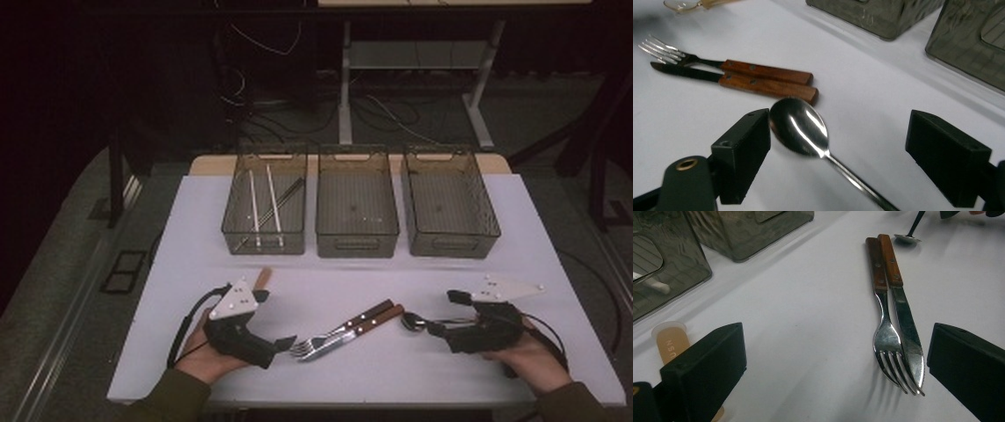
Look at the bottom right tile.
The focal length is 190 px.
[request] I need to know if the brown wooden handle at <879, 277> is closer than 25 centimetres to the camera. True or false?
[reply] true
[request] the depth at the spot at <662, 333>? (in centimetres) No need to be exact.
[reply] I'd estimate 13 centimetres.
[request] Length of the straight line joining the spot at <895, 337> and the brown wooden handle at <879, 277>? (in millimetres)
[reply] My estimate is 69 millimetres.
